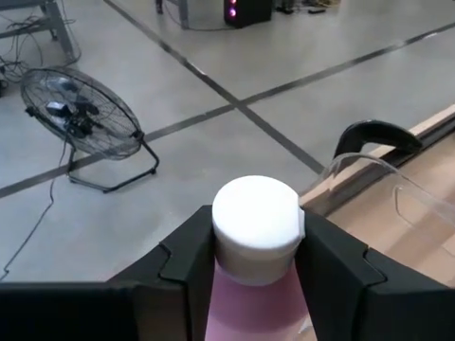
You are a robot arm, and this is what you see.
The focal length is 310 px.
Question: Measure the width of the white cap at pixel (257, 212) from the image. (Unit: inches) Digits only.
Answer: 0.9

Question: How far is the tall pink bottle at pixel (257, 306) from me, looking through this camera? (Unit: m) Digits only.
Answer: 0.093

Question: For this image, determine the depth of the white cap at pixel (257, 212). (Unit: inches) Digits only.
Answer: 3.4

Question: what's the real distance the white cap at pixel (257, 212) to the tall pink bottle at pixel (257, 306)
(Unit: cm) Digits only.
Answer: 3.1

